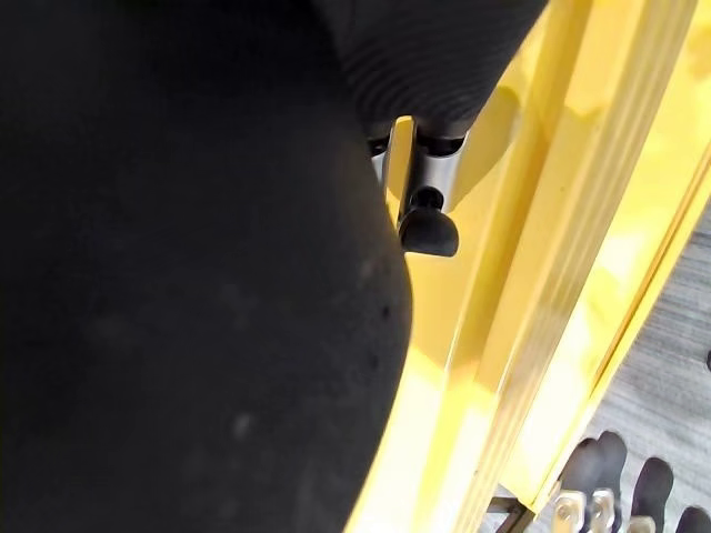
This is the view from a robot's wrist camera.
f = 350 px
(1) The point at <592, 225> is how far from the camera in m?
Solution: 0.124 m
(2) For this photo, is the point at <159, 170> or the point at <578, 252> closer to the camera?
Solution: The point at <159, 170>
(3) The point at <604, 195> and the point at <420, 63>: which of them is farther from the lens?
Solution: The point at <604, 195>
